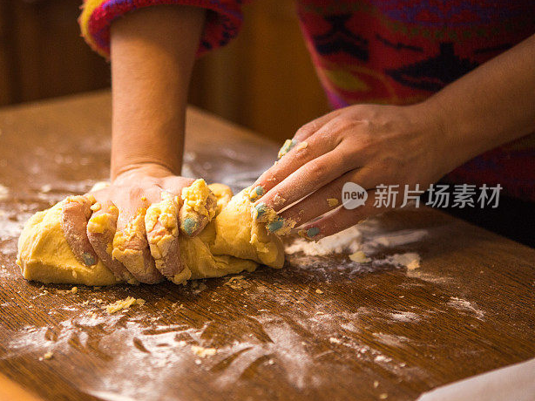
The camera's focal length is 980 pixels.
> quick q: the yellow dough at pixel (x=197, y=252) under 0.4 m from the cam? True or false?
False.
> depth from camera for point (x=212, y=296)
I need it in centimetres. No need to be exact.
89 cm.
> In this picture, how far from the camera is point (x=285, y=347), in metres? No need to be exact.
0.82 m.
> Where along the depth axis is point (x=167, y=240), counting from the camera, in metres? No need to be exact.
0.87 m.
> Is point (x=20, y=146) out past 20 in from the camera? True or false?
True.
